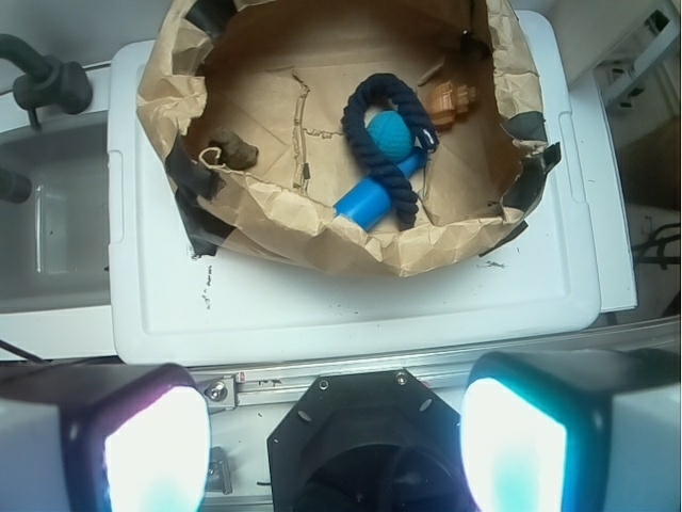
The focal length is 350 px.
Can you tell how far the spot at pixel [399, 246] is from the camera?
202 mm.

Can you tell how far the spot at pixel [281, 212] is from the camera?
198 mm.

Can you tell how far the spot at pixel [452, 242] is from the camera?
204 mm.

